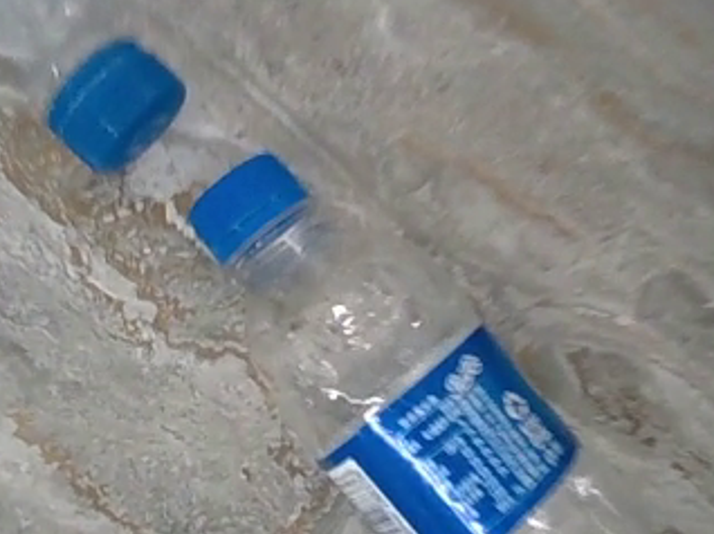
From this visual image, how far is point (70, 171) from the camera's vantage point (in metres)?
0.254

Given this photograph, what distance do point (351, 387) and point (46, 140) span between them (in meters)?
0.116

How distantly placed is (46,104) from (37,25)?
0.022 m

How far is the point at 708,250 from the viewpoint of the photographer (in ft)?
0.949

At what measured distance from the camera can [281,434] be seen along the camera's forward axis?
254 millimetres

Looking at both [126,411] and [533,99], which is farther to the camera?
[533,99]

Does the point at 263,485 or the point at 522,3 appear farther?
the point at 522,3

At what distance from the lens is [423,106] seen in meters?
0.277

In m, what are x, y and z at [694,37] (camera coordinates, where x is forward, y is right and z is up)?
(0.301, 0.119, 0.081)

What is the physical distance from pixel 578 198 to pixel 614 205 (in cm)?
1.3

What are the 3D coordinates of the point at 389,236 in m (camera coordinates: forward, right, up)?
(0.267, 0.010, 0.009)

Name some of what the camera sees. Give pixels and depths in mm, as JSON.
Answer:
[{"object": "blue label", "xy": [445, 458], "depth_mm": 204}]

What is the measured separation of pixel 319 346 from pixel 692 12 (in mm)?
183

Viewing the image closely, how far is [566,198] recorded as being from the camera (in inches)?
11.10

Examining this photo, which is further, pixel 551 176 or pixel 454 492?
pixel 551 176

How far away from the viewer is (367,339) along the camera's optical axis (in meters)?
0.218

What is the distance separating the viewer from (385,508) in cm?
21.2

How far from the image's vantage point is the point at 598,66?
291 millimetres
